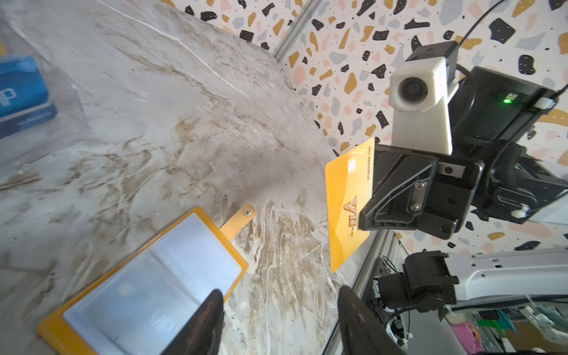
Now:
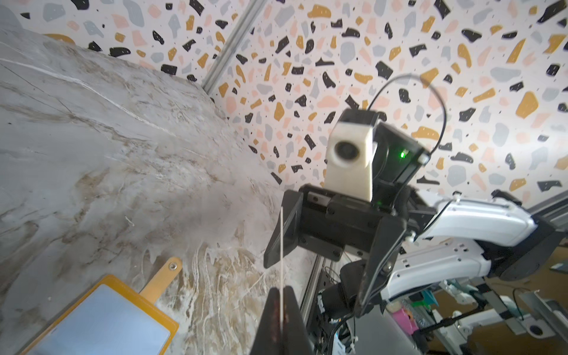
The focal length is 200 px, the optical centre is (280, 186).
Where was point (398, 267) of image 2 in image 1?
[485, 265]
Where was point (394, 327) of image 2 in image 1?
[452, 340]
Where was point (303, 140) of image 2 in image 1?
[374, 116]
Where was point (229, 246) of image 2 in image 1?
[291, 209]
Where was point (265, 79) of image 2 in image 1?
[340, 46]
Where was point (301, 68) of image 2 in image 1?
[385, 33]
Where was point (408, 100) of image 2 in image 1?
[531, 71]
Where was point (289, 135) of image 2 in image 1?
[359, 110]
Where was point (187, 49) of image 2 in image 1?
[266, 14]
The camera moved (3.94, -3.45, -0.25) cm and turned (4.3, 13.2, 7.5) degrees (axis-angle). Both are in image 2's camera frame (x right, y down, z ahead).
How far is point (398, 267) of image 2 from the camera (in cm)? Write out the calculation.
In image 1: (485, 265)
Lens distortion: small, but non-square pixels can throw off triangulation
Estimated depth ~ 39.6 cm
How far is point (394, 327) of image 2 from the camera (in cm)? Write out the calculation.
In image 1: (452, 340)
Lens distortion: small, but non-square pixels can throw off triangulation
Estimated depth ~ 70.5 cm
